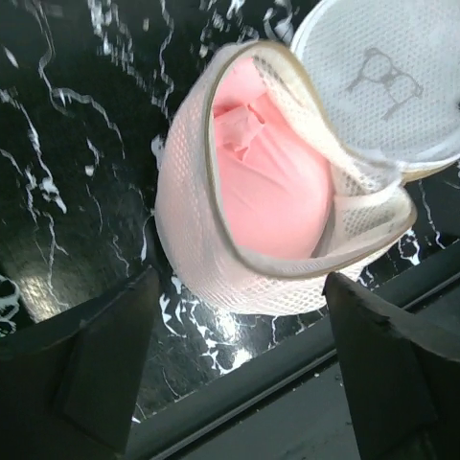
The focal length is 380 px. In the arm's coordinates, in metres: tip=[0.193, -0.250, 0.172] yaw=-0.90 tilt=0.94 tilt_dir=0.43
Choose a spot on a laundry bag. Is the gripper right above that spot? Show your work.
Laundry bag: pixel (239, 280)
Where the gripper would land: (207, 270)
Offset right in the image ≈ 0.015 m
Offset up in the image ≈ -0.004 m
Image right, in the arm's axes = (cos(yaw), sin(yaw)) = (cos(-0.90), sin(-0.90)) = (0.622, -0.783)
Image up, in the arm's axes = (-sin(yaw), cos(yaw)) = (0.783, 0.622)
Move = offset right × image right + offset up × image up = 0.015 × (0.622, -0.783) + (-0.004) × (0.783, 0.622) = (0.006, -0.014) m
New position = tip + move = (0.193, -0.250) + (0.006, -0.014) = (0.199, -0.264) m
Length of the move = √(0.006² + (-0.014)²) = 0.015 m
Lined up (within 0.02 m)? 0.015 < 0.02, so yes
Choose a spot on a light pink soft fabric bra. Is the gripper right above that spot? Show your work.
Light pink soft fabric bra: pixel (277, 191)
Where the gripper would land: (207, 270)
Offset right in the image ≈ 0.057 m
Offset up in the image ≈ 0.053 m
Image right, in the arm's axes = (cos(yaw), sin(yaw)) = (cos(-0.90), sin(-0.90)) = (0.622, -0.783)
Image up, in the arm's axes = (-sin(yaw), cos(yaw)) = (0.783, 0.622)
Move = offset right × image right + offset up × image up = 0.057 × (0.622, -0.783) + 0.053 × (0.783, 0.622) = (0.077, -0.012) m
New position = tip + move = (0.193, -0.250) + (0.077, -0.012) = (0.270, -0.262) m
Length of the move = √(0.077² + (-0.012)²) = 0.078 m
Lined up (within 0.02 m)? 0.078 ≥ 0.02, so no
